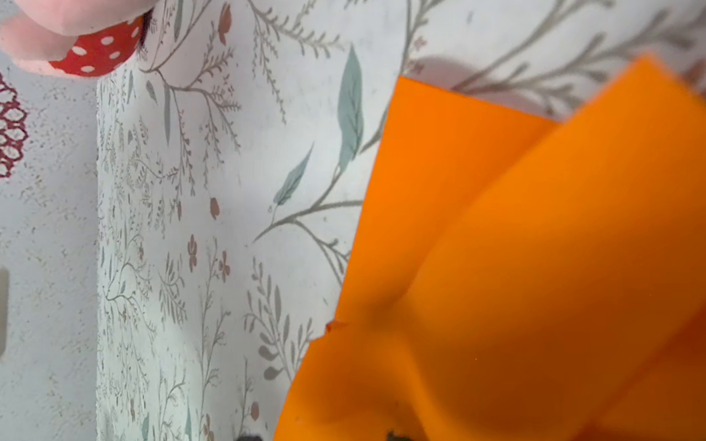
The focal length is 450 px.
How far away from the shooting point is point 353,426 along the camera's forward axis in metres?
0.108

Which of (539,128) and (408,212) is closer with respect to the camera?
(539,128)

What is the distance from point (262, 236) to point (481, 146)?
9.7cm

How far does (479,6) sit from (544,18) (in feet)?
0.046

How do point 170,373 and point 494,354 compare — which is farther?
point 170,373

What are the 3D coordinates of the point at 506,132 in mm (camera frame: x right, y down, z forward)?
(25, -14, 77)

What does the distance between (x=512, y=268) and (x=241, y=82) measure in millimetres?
134

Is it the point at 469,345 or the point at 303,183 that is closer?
the point at 469,345

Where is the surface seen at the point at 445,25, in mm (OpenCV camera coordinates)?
(18, -36, 89)

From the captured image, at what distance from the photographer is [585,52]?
6.8cm

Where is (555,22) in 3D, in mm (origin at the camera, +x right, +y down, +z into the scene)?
(31, -29, 71)

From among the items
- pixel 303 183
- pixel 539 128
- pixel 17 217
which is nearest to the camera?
pixel 539 128

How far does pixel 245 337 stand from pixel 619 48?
0.147m

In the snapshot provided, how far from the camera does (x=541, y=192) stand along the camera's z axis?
0.228 ft

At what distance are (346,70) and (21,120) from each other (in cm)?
61.3

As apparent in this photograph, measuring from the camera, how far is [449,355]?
81 millimetres

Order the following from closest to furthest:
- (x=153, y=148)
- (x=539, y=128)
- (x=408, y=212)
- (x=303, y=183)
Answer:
(x=539, y=128), (x=408, y=212), (x=303, y=183), (x=153, y=148)

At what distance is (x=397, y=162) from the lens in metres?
0.095

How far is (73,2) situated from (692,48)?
0.241 m

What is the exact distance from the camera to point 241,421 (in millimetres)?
174

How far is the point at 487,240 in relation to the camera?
7.6cm

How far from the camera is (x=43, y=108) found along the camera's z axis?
0.561 meters

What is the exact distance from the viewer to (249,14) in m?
0.165
